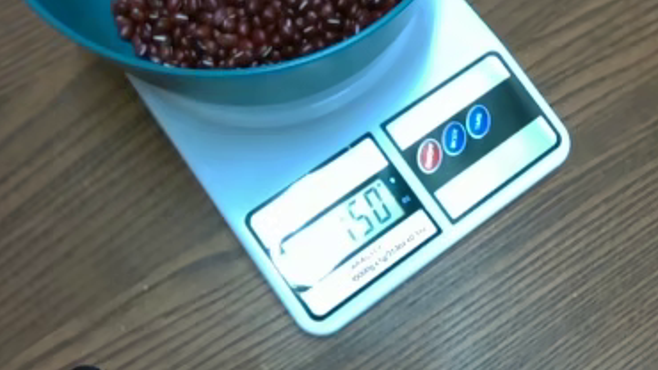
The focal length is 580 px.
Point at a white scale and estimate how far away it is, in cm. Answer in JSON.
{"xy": [353, 176], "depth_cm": 25.6}
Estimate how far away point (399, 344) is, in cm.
25.6
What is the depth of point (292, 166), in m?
0.254
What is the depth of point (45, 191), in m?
0.267
